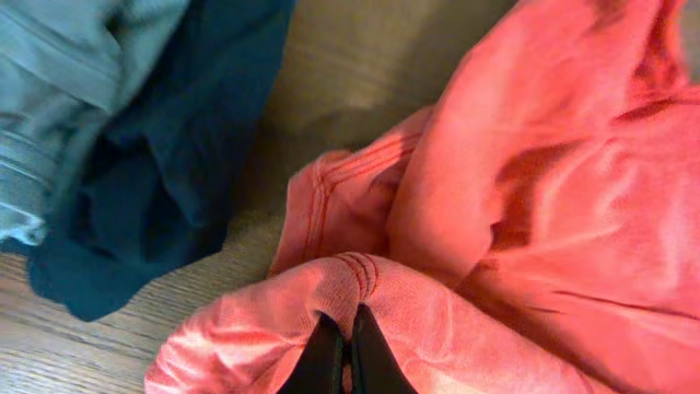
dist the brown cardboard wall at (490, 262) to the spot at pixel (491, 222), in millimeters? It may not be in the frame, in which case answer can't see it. can't see it
What's the camera's distance to the spot at pixel (94, 340), in millimeters? Roughly 181 millimeters from the viewpoint.
Give the depth of the red-orange T-shirt at (547, 197) relative to the camera. Give it in millimeters. It may not be in the frame, in which case answer can't see it. Its depth is about 185 millimeters.
